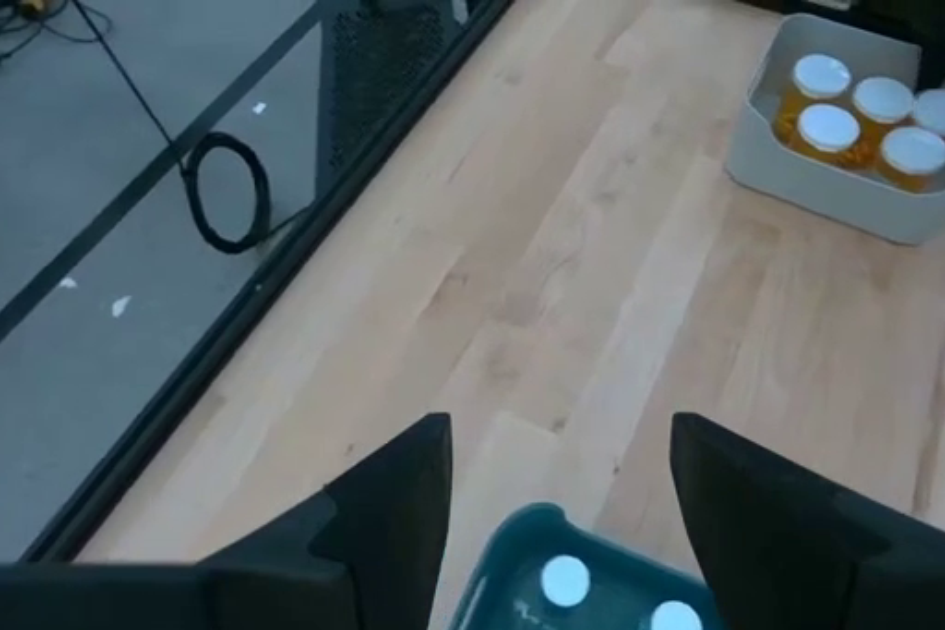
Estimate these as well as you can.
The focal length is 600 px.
end effector aim correction toward the round white cap near 565,581 (meters; use signs: + is right and up) = 0.02, -0.18
end effector approach offset of the round white cap near 565,581 (meters) = 0.16
